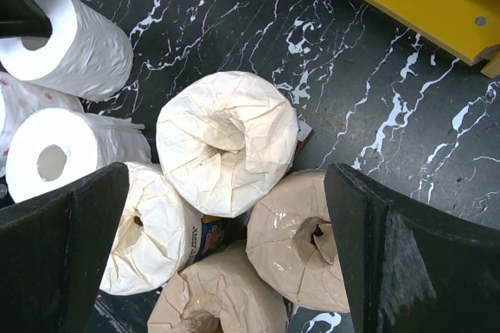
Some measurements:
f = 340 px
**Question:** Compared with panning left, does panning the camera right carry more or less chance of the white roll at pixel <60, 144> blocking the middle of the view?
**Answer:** less

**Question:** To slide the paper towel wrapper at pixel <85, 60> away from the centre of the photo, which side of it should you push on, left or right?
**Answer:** right

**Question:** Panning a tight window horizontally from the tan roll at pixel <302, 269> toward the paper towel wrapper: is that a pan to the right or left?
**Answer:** left

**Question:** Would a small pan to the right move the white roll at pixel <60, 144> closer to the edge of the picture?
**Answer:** yes

